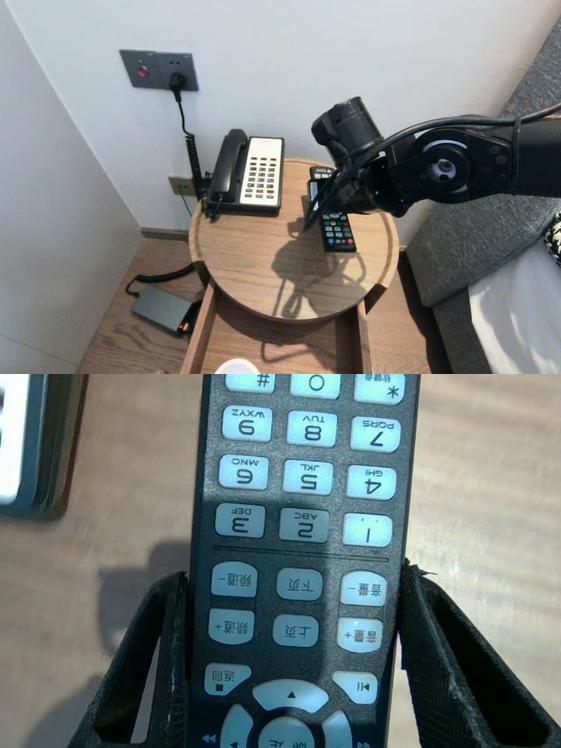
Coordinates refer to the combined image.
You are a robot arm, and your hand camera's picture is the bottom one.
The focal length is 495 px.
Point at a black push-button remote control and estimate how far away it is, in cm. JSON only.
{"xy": [304, 477], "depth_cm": 10.8}
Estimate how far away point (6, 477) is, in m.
0.169
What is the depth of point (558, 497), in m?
0.185
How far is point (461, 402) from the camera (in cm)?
18.6
